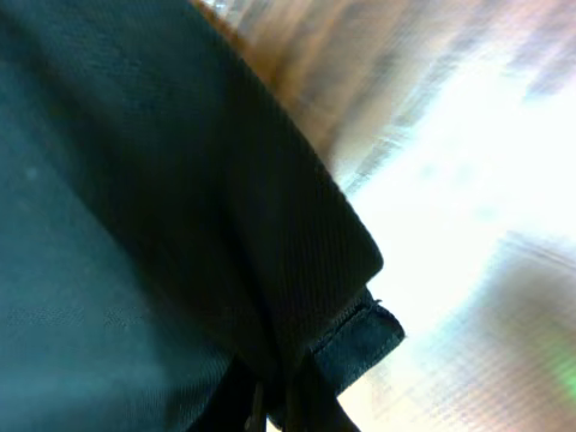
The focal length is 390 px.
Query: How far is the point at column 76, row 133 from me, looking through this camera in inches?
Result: 3.3 inches
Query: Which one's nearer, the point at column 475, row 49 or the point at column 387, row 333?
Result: the point at column 475, row 49
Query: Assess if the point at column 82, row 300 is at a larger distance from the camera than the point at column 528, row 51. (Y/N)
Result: Y
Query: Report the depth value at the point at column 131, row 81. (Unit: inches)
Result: 3.2 inches
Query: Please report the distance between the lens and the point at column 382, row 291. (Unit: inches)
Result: 4.3 inches
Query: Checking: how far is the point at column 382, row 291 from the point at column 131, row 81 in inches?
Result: 3.3 inches
